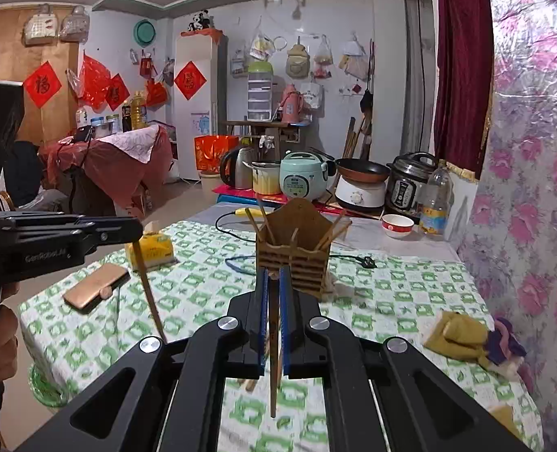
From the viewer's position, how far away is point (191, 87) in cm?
227.8

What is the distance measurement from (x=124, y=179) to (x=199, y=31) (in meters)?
1.783

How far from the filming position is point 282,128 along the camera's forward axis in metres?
2.216

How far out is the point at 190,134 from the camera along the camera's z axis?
2556 mm

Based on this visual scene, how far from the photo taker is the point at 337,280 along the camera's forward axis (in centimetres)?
56.6

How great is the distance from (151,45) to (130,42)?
0.364m

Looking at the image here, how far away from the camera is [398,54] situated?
1720 mm

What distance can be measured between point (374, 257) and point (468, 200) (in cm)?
50.9

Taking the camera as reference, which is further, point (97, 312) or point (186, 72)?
point (186, 72)

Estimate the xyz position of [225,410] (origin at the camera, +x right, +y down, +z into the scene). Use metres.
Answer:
(-0.069, 0.247, 0.261)

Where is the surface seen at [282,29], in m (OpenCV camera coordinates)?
(0.055, -2.070, 2.048)

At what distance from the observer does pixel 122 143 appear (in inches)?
57.87

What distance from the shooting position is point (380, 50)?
1757 millimetres

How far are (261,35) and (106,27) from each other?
1781 mm

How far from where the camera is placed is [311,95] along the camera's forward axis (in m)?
2.227

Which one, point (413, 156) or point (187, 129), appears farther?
point (187, 129)

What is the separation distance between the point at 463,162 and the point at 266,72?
1.899 meters

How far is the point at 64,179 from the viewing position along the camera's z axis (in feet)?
5.079

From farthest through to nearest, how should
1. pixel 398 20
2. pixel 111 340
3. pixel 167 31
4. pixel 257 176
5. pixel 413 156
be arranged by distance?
pixel 167 31, pixel 398 20, pixel 257 176, pixel 413 156, pixel 111 340

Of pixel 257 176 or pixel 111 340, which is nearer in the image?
pixel 111 340

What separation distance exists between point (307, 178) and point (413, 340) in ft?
2.605

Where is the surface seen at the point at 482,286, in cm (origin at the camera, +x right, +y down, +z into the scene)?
(62.7, 19.7, 56.3)

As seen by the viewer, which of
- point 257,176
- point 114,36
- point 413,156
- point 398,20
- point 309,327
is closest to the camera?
point 309,327
